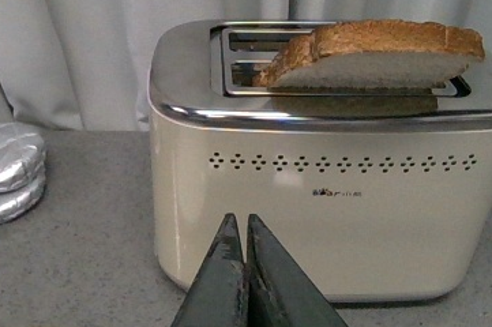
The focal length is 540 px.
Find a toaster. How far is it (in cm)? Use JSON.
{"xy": [374, 184], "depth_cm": 34.8}
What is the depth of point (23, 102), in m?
0.609
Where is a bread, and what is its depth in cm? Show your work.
Position in the image: (367, 52)
Opposite edges: (278, 53), (484, 53)
Size in pixels = 484 - 278 = 206 px
Actual size ≈ 10.6 cm
Depth = focal length · actual size / size in pixels = 540 · 10.6 / 206 = 27.8 cm
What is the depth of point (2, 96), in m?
0.610
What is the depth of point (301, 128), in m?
0.327
